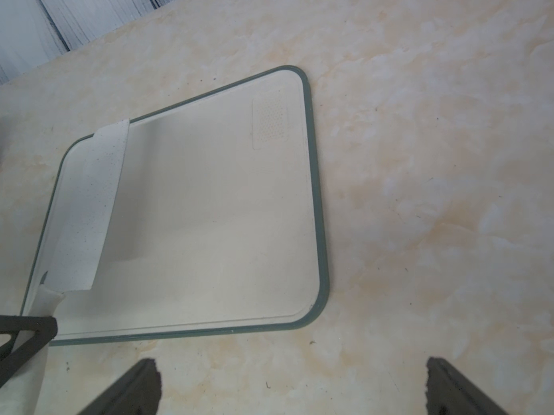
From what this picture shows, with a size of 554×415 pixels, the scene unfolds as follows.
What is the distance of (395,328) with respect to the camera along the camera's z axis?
20.6 centimetres

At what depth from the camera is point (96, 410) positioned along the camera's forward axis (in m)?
0.072

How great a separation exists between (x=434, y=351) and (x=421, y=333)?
0.013 meters

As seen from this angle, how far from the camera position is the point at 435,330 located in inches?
7.72

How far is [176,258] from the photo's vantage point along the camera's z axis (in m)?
0.302

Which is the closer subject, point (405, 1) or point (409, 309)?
point (409, 309)

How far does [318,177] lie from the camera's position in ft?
0.875

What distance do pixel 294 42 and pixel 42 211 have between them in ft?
1.418

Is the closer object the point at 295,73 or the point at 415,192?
the point at 415,192

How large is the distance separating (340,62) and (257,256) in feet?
0.732

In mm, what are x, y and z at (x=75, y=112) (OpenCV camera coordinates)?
(-341, -151, 481)

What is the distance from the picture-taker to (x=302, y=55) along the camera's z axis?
0.326m

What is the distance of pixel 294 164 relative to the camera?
10.98 inches

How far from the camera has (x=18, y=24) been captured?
0.580m

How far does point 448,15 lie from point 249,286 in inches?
13.07

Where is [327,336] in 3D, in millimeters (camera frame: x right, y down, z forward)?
(43, 101, 224)

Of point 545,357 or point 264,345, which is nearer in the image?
point 545,357

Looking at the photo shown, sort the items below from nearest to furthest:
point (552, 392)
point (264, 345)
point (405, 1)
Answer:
point (552, 392), point (264, 345), point (405, 1)

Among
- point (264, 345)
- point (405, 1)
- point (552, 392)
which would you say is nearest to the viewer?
point (552, 392)

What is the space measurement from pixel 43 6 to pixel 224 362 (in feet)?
2.301

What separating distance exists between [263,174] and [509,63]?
0.253 m

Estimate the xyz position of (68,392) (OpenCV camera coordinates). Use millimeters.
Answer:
(-223, 185, 308)

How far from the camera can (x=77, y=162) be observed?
0.430 m
